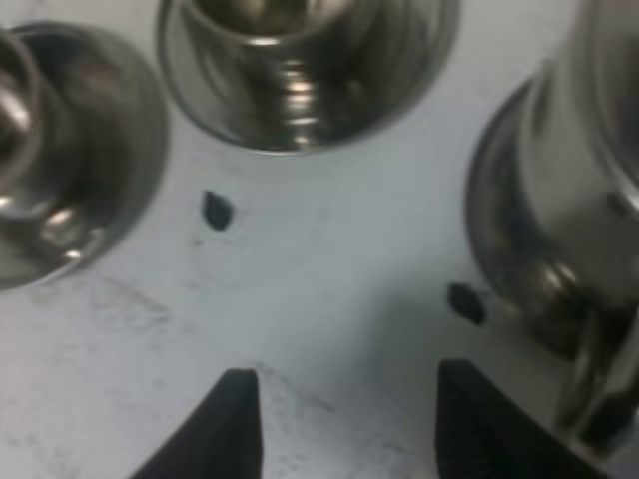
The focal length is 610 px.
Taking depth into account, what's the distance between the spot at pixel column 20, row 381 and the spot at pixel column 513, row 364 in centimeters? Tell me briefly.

Just about 15.0 cm.

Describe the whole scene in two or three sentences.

The camera looks down at a pale, faintly mottled surface with shiny metal tableware around the top and sides, all partly cut off by the frame. Two small dark marks or bits show on the surface between the pieces. Two dark gripper fingers reach in from the bottom, and the image is somewhat blurry.

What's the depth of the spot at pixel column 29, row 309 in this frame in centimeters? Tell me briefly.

Looks like 19.8 cm.

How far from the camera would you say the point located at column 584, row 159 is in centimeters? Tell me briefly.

Its depth is about 11.4 cm.

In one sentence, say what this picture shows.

Shiny metal cups on saucers and a larger metal vessel sit on a pale surface, with a gripper's dark fingers at the bottom edge.

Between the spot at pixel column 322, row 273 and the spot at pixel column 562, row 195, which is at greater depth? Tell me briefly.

The spot at pixel column 322, row 273.

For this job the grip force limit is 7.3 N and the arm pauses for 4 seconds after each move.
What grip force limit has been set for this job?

7.3 N

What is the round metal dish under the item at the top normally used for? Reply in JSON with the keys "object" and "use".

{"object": "saucer", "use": "holding a cup and catching drips"}

